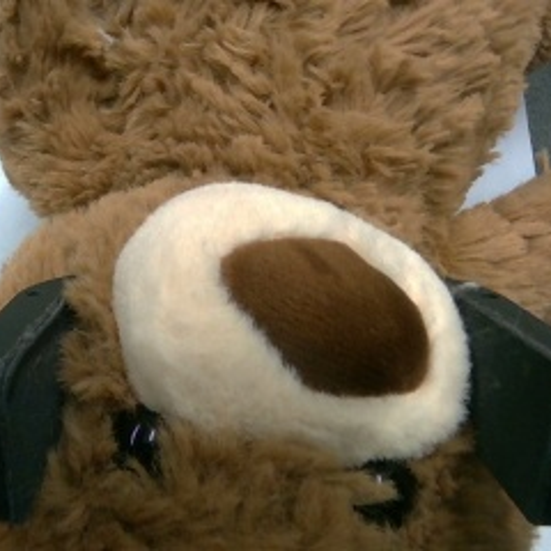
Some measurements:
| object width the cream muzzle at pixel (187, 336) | 4 cm |
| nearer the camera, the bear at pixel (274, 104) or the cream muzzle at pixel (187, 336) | The cream muzzle |
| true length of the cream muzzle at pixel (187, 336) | 6 cm |
